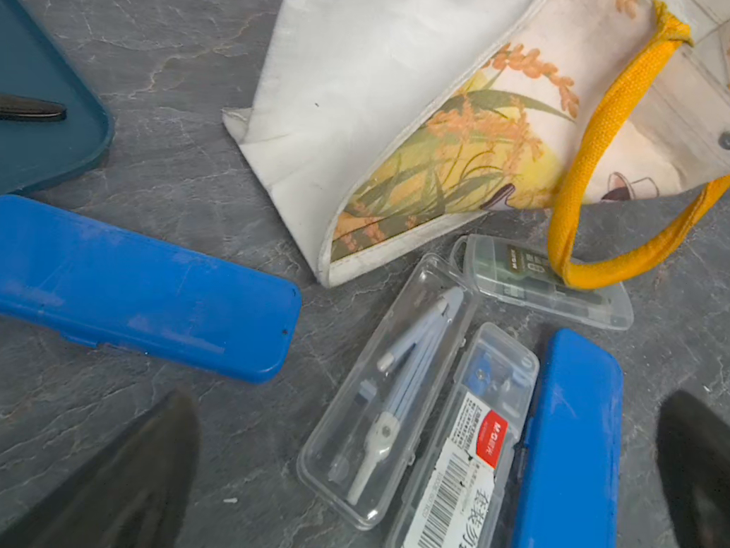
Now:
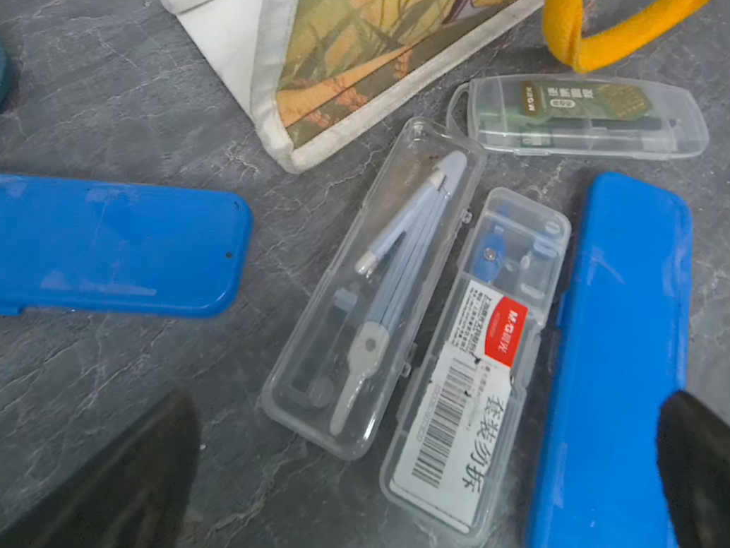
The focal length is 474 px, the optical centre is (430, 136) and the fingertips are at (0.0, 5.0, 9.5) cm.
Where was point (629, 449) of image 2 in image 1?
out of view
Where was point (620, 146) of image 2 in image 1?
[573, 310]
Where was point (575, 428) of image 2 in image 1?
[540, 527]
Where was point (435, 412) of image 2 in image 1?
[438, 494]
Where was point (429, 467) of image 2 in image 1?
[431, 541]
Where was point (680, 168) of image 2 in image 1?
[611, 338]
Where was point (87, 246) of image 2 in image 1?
[169, 300]
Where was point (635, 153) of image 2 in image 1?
[583, 319]
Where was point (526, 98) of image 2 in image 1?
[511, 258]
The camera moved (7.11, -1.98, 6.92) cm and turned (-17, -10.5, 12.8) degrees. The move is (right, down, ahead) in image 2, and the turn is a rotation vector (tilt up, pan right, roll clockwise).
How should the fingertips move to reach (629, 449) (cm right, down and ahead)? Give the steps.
Same point in image 1: out of view, so can't triangulate
Depth by eye ≈ 17.8 cm
Right of the camera ≈ 7.5 cm
Down from the camera ≈ 11.0 cm
From the fingertips = (right, down, depth) − fingertips = (7.5, 11.0, 17.8) − (0.0, 5.0, 9.5) = (7.5, 6.0, 8.3) cm
Is that point where the fingertips would close? no
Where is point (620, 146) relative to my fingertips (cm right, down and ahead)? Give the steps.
Same point in image 1: (573, 310)
Lens distortion: small
Without the rotation = (573, 310) rotated by (17, 10.5, -12.8) degrees = (685, 124)
Parallax in x = 685 − 620 = 65 px
Pixels from centre = 685 − 430 = 255 px
Depth = (focal length × move right − pixels from centre × move ahead) ÷ parallax = (474 × 7.11 − 255 × 6.92) ÷ 65 = (3370.14 − 1764.6) ÷ 65 = 1605.54 ÷ 65 = 24.7 cm
Right of the camera = (x − centre x) × depth ÷ focal length = (620 − 430) × 24.7 ÷ 474 = 9.9 cm
Down from the camera = (y − centre y) × depth ÷ focal length = (146 − 136) × 24.7 ÷ 474 = 0.5 cm
From the fingertips = (right, down, depth) − fingertips = (9.9, 0.5, 24.7) − (0.0, 5.0, 9.5) = (9.9, -4.5, 15.2) cm
Is that point where the fingertips would close? no
